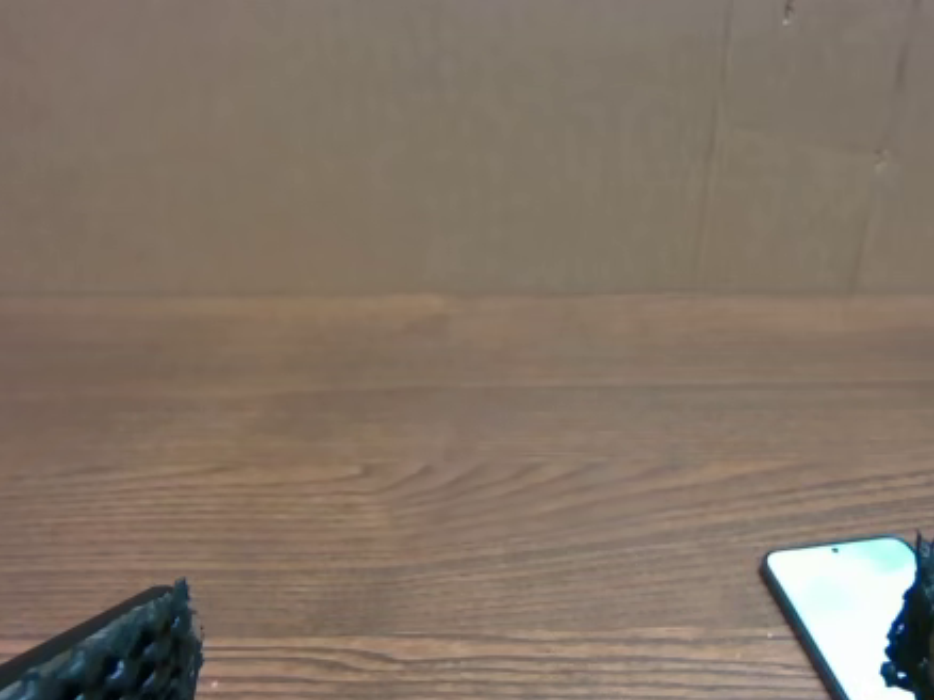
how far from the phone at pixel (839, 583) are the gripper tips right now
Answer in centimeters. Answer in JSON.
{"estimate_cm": 26.6}

